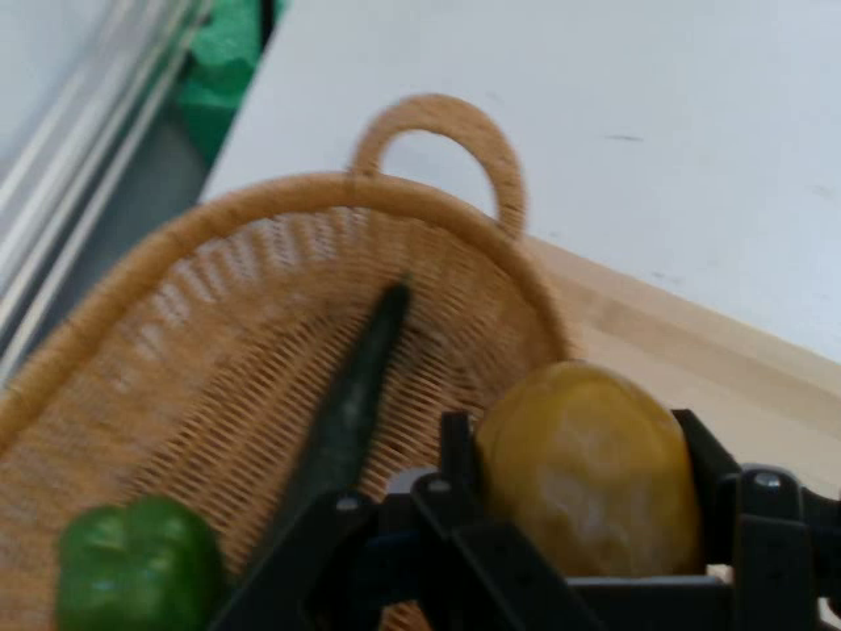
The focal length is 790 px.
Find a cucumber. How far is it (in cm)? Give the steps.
Position in the image: (331, 460)
Edge pixels: (320, 405), (373, 428)
Apparent span = √((373 - 320)² + (428 - 405)²) = 58 px
Actual span ≈ 3.0 cm
Depth = focal length · actual span / apparent span = 790 · 3.0 / 58 = 40.9 cm
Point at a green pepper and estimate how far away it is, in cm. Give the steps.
Position in the image: (141, 564)
Edge pixels: (61, 563), (222, 563)
Apparent span = 222 - 61 = 161 px
Actual span ≈ 7.0 cm
Depth = focal length · actual span / apparent span = 790 · 7.0 / 161 = 34.3 cm
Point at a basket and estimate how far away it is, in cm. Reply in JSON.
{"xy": [179, 384], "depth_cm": 45.9}
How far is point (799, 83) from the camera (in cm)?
55.8
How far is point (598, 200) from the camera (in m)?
0.522
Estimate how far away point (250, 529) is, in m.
0.416
